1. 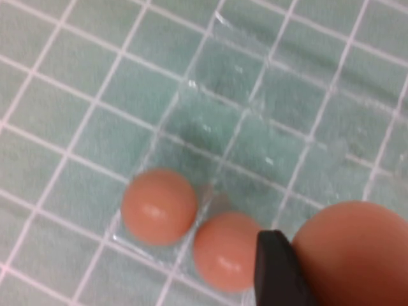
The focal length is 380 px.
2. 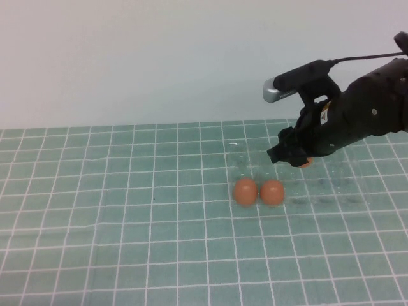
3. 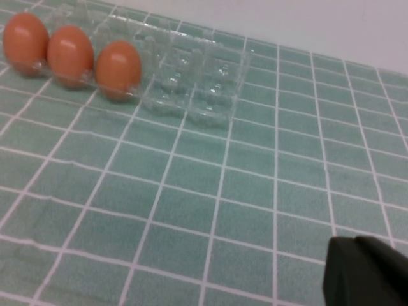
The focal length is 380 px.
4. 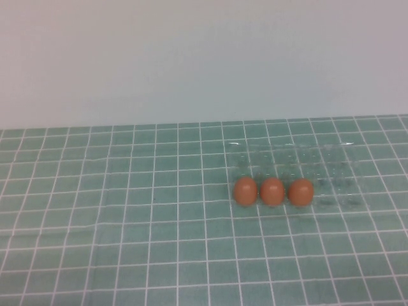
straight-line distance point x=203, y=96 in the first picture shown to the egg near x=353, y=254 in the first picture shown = 185 mm
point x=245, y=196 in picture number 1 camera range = 259 mm
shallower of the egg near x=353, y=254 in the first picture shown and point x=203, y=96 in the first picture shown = the egg near x=353, y=254 in the first picture shown
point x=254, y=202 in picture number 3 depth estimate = 301 mm
